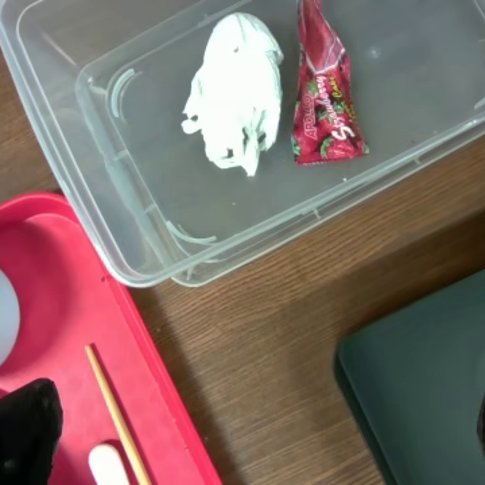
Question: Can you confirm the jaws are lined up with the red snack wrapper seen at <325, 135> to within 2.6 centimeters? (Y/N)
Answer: N.

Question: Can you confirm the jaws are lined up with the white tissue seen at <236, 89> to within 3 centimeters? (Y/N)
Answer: N.

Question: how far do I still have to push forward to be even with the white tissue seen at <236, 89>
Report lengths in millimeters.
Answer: About 246 millimeters.

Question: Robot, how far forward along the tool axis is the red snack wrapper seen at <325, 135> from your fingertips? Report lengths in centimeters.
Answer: About 24.3 centimeters.

